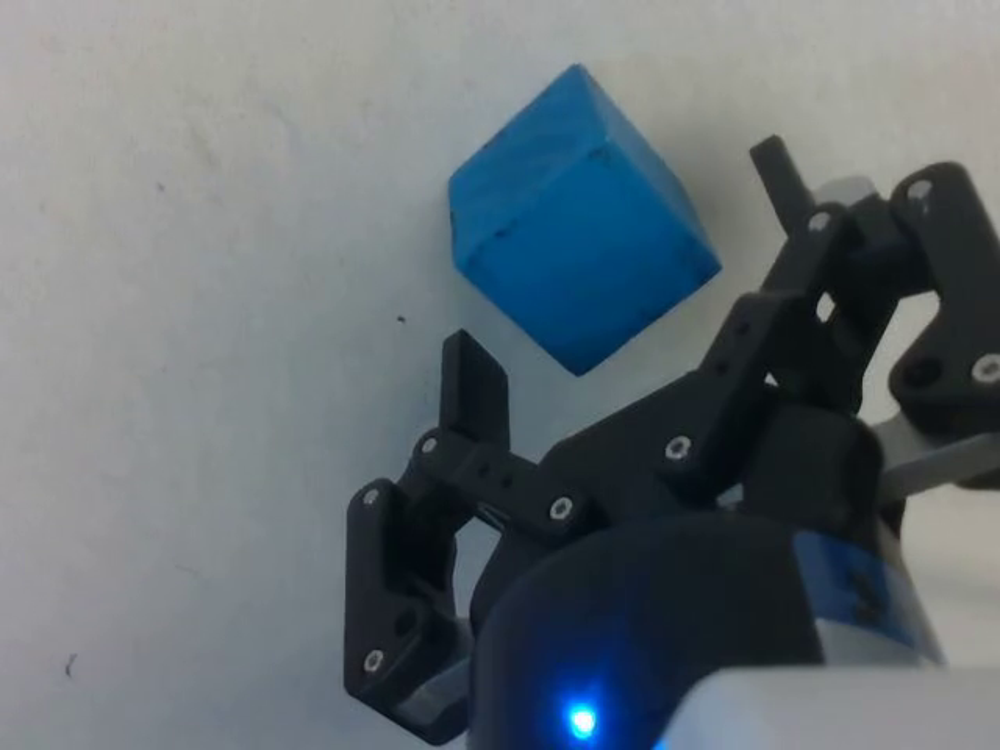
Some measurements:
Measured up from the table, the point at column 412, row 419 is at 0.0 centimeters.
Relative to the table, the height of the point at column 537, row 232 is 4.9 centimeters.
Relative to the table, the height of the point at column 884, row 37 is 0.0 centimeters.
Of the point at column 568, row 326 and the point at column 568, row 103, the point at column 568, row 103 is lower.
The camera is 25.4 centimeters above the table.
